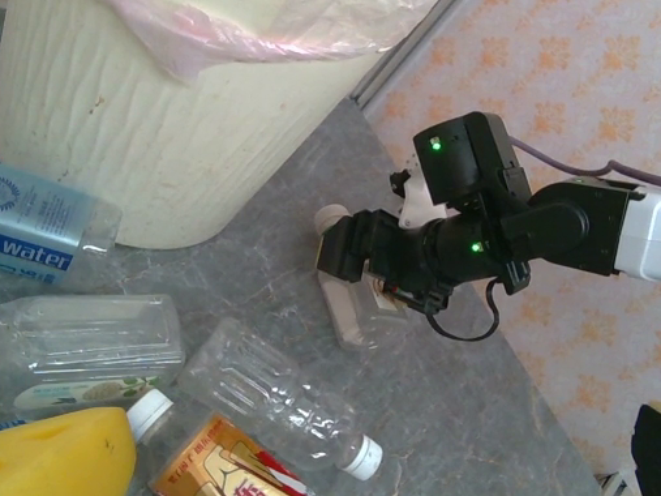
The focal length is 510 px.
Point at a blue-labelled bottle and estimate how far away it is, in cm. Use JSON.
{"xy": [30, 226], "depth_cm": 31.8}
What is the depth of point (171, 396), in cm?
36.8
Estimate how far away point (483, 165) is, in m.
0.39
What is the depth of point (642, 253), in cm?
33.2
